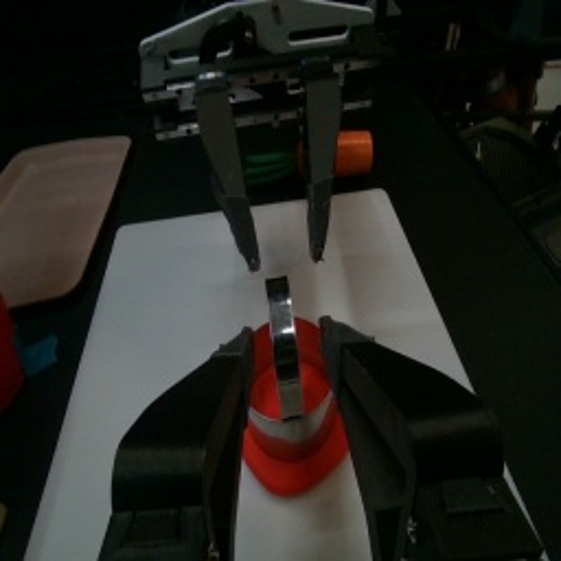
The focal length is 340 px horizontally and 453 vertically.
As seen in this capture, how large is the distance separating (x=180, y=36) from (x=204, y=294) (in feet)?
0.472

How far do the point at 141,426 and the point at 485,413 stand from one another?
77mm

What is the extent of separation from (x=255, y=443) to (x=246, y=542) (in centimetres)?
3.8

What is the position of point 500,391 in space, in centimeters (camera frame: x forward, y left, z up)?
(22.2, -14.3, -5.2)

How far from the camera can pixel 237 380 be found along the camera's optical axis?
108 mm

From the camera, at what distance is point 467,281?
275 mm

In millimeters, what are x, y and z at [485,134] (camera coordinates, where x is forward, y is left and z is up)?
(710, -425, 237)

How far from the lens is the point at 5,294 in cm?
29.3

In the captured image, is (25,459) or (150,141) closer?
(25,459)

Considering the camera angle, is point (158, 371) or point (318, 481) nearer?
point (318, 481)

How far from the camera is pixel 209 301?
27.9 centimetres

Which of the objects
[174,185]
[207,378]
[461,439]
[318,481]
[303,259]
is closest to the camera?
[461,439]

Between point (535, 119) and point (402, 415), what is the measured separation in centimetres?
119.6

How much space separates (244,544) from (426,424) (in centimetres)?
14.4

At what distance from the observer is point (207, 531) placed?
70 mm

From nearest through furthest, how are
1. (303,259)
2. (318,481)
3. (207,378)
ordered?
(207,378), (318,481), (303,259)

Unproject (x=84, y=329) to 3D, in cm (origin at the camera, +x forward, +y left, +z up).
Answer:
(27.2, 15.9, -2.7)

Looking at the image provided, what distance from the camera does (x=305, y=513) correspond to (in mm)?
187

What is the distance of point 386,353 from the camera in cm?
10.6

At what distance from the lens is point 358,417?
116mm

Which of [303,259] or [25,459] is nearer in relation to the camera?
[25,459]

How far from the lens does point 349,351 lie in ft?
0.363

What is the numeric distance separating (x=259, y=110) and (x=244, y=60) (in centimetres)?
2.3
